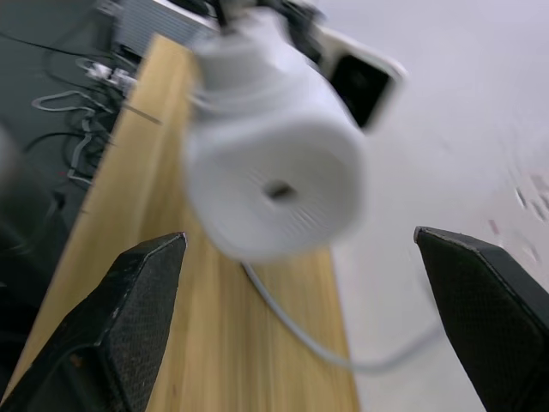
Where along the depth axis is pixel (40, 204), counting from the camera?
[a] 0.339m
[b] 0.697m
[a]
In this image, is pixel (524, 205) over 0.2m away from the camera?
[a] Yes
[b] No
[a]
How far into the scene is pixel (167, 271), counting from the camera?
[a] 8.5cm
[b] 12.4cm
[a]
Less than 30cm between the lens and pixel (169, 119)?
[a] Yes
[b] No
[b]
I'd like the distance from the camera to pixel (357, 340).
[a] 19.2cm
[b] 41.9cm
[b]
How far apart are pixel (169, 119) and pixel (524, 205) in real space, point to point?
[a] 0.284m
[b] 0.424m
[b]
